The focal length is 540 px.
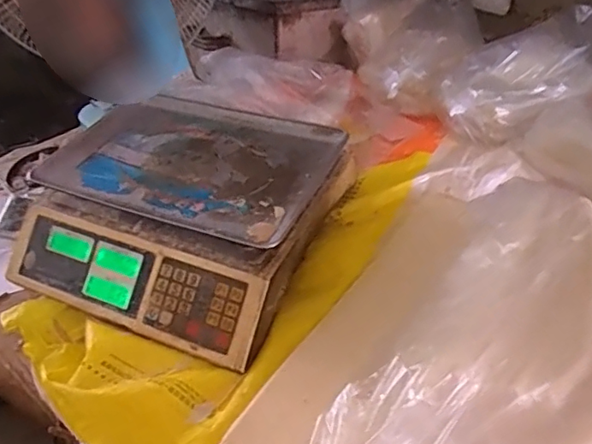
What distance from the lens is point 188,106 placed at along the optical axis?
765 millimetres

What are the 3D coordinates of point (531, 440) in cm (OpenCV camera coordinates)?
(15.4, 14.3, 34.7)

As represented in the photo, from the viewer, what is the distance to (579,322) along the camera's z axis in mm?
398

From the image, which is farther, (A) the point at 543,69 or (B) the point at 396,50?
(B) the point at 396,50

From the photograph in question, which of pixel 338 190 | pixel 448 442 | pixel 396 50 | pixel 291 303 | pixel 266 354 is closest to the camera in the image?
pixel 448 442

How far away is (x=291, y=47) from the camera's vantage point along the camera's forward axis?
96.2 centimetres

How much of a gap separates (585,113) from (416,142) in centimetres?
23.4

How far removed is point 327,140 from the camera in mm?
679

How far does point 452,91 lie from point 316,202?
13.24 inches

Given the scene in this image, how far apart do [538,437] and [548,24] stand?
2.322 feet

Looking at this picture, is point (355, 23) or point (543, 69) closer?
point (543, 69)

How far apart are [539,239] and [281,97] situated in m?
0.541

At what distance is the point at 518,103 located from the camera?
2.577 feet

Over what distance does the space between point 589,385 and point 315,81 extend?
2.199 feet

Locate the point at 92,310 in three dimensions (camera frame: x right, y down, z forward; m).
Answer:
(-0.229, 0.100, 0.607)

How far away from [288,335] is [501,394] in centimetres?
24.9

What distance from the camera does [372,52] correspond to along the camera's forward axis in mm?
949

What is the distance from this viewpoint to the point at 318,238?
679mm

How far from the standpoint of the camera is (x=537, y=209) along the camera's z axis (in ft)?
1.625

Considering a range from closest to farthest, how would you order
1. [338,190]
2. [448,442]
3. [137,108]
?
1. [448,442]
2. [338,190]
3. [137,108]

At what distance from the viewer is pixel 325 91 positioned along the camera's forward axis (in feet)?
2.964

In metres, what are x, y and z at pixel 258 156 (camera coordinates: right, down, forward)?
(-0.047, -0.083, 0.678)

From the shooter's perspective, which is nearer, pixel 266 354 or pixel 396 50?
pixel 266 354
